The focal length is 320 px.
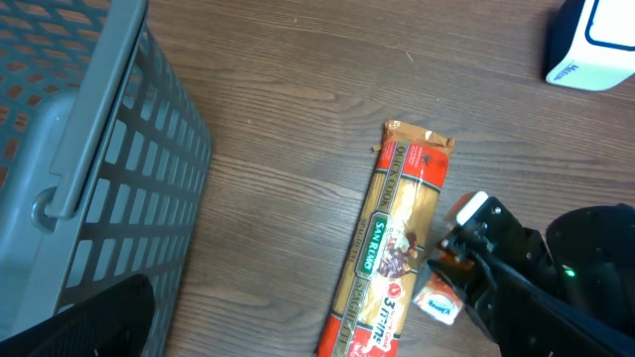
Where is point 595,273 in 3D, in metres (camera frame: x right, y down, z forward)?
(0.167, 0.056, 0.192)

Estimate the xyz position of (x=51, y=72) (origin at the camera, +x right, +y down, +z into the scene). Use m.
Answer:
(-0.309, -0.123, 0.368)

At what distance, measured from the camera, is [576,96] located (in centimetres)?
44.5

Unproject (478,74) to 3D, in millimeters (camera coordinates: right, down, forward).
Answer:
(225, -148, 451)

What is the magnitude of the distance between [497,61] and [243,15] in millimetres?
372

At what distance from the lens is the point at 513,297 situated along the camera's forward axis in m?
0.085

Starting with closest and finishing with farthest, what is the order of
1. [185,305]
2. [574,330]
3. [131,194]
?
1. [574,330]
2. [131,194]
3. [185,305]

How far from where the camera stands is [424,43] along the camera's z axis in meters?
0.460

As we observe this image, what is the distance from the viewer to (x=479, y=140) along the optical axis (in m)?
0.434

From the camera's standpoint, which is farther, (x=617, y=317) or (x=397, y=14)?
(x=397, y=14)

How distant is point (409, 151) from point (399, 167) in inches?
0.93

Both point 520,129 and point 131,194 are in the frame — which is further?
point 520,129

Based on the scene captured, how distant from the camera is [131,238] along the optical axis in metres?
0.240

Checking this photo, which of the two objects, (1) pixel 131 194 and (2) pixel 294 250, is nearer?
(1) pixel 131 194

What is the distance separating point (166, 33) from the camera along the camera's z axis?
46.4 cm

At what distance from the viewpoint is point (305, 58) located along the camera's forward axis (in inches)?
17.94

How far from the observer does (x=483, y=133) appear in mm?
436

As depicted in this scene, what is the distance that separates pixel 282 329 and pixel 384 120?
0.301 meters

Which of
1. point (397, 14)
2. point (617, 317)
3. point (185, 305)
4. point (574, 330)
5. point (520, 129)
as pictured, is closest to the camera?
point (574, 330)

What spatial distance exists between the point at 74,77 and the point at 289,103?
0.851 ft

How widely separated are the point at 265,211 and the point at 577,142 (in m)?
0.432

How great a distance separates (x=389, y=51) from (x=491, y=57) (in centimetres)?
14.6

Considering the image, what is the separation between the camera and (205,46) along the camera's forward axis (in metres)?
0.460
